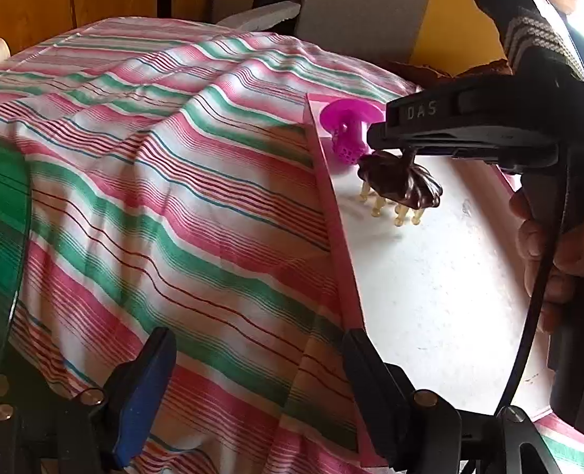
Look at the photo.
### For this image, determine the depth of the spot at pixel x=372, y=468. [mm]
roughly 125 millimetres

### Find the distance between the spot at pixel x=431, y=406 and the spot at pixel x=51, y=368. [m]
roughly 0.184 metres

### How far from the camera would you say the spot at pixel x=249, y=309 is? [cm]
roughly 17.0 centimetres

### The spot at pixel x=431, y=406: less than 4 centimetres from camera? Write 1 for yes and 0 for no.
0

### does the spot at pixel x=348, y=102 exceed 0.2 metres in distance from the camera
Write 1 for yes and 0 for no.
1

